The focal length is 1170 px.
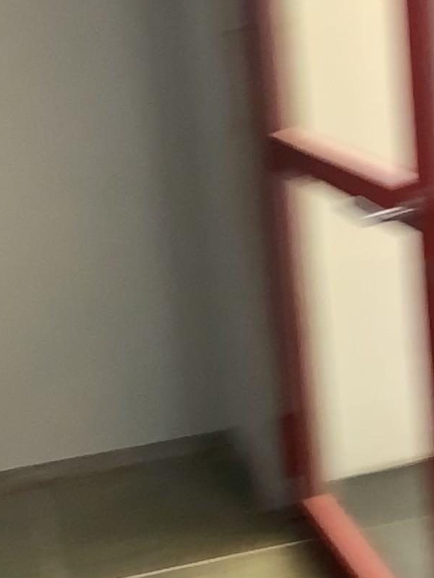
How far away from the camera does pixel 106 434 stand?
372 centimetres

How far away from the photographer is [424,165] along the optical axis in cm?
206

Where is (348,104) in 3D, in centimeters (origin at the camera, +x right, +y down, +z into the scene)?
(36, -51, 323)

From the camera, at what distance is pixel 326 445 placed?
3295 mm

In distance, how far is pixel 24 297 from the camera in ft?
11.6

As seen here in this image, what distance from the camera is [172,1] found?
11.2ft

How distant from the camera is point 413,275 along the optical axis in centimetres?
346

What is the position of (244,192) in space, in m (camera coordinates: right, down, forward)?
(0.08, -0.27, 3.29)

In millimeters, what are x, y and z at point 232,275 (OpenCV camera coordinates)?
(48, -43, 3642)

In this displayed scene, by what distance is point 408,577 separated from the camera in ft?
9.61

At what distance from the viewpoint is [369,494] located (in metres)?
3.39

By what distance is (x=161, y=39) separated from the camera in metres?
3.44
